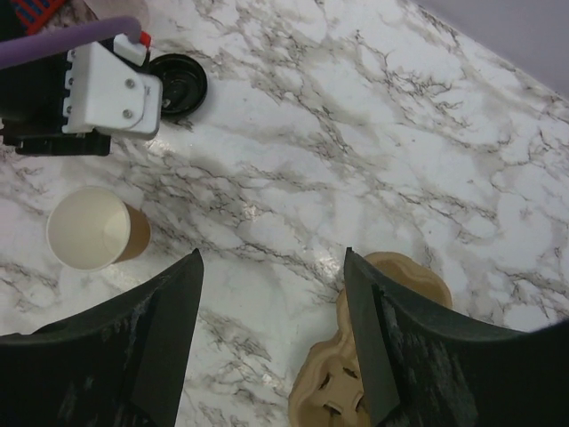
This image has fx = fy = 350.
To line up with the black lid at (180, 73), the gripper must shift left.
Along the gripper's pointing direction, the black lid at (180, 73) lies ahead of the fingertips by 36.8 centimeters.
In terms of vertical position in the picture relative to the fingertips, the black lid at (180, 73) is further up.
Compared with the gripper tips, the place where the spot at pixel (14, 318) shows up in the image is lower.
